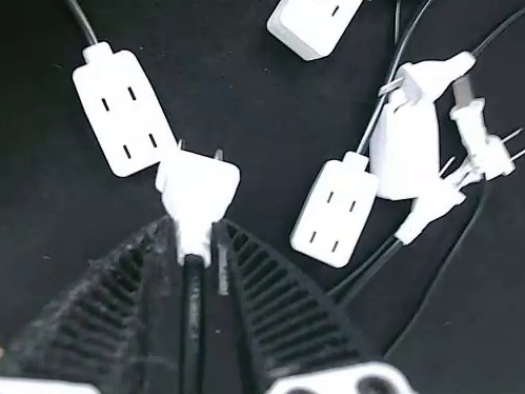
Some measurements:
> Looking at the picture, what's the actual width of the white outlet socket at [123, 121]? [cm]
3.0 centimeters
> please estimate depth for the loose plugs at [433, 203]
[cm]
26.0 centimeters
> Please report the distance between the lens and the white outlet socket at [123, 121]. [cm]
20.2 centimeters
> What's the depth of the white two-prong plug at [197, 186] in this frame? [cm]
13.8 centimeters
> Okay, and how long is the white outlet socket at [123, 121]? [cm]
5.6 centimeters
